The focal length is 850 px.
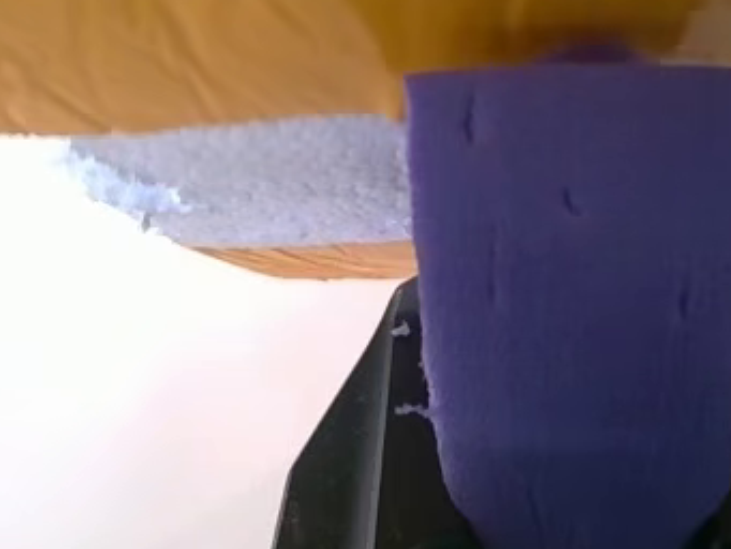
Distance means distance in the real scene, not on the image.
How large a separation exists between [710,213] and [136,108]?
0.158 feet

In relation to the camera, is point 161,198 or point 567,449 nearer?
point 567,449

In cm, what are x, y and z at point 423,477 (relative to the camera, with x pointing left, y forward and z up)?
(-0.4, 6.4, -1.5)

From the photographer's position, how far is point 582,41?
5.8 centimetres

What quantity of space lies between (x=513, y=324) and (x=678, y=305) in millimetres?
11

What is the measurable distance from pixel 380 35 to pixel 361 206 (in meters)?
0.026

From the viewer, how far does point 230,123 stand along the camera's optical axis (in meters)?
0.075

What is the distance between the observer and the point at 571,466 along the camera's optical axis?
0.195 ft

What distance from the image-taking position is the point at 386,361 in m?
0.072

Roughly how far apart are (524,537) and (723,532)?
0.048ft

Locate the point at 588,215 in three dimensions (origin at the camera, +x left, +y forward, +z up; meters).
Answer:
(-0.014, 0.054, 0.004)

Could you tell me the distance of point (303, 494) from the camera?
2.57 inches

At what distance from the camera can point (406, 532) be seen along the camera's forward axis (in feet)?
0.202

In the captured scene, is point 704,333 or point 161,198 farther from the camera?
point 161,198

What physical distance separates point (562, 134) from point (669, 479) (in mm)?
27

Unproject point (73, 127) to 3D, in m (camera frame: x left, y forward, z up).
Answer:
(0.026, 0.078, 0.013)

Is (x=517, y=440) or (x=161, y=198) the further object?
(x=161, y=198)

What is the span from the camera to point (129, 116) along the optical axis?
0.075 meters

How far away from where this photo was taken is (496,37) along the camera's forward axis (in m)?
0.059

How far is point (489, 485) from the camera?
0.199 feet
